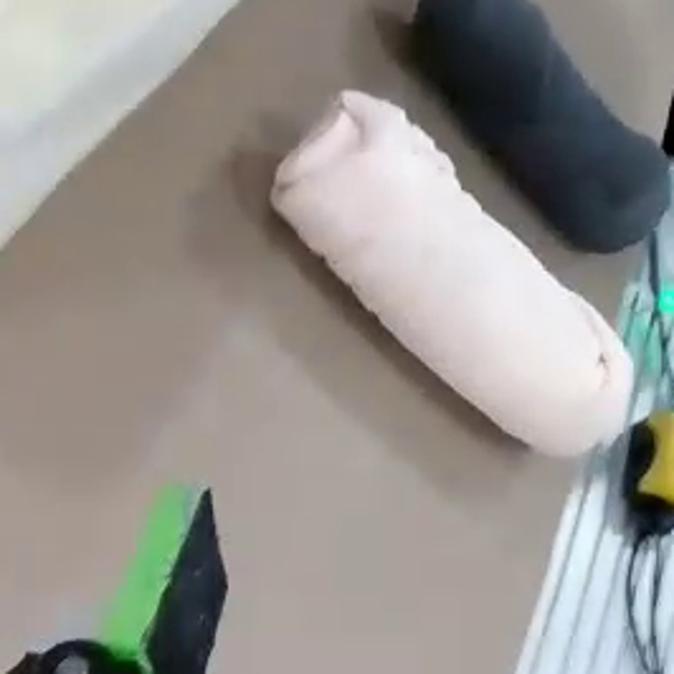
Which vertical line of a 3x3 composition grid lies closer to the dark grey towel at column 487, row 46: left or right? Right
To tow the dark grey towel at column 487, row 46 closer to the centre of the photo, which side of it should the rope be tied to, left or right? Left
